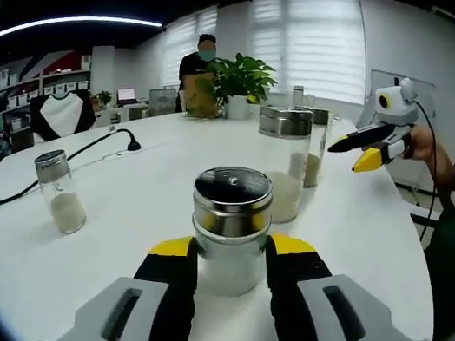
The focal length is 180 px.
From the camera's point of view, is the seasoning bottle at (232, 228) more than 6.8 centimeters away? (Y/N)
Y.

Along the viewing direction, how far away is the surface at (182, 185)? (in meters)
0.271 meters.

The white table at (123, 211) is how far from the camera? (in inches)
8.0 inches.

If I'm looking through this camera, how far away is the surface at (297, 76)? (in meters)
2.054 meters.

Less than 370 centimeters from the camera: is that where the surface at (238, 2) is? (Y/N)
Y.

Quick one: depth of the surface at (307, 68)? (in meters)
1.930 meters.

